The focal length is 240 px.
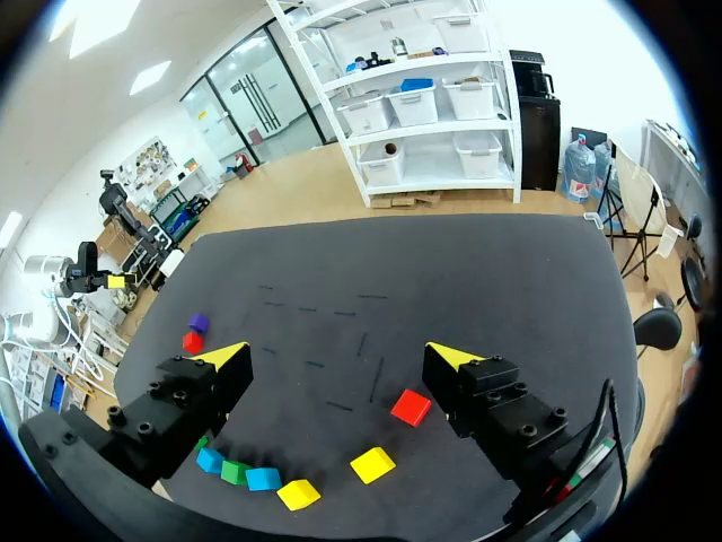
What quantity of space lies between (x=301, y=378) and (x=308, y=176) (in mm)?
2686

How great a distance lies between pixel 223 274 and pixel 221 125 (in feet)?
13.791

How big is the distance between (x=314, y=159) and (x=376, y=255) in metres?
2.999

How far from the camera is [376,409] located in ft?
0.771

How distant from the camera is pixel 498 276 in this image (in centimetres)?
28.3

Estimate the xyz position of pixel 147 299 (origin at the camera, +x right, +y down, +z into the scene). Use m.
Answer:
(-2.857, 0.524, 2.524)

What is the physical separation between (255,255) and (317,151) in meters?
3.125

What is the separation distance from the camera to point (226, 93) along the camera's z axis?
277.6 centimetres

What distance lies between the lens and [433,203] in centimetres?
154.3

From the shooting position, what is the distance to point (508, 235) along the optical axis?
317mm

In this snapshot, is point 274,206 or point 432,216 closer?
point 432,216

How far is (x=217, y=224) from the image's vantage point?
9.472 ft

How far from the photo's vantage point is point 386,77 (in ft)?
4.248

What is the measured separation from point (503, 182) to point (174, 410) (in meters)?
1.668

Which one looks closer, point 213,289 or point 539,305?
point 539,305

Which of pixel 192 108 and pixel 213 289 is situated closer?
pixel 213 289

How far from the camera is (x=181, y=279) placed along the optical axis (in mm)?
644

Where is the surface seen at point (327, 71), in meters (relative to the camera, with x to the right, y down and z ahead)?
(-0.139, -1.475, 1.395)

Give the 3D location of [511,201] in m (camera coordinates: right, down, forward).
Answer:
(1.107, -0.414, 1.277)

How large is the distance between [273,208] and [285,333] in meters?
2.301

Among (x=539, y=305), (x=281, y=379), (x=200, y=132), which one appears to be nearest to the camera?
(x=539, y=305)

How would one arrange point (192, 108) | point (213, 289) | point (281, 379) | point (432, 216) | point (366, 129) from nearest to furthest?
point (281, 379), point (432, 216), point (213, 289), point (366, 129), point (192, 108)

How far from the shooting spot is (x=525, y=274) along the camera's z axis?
0.865ft
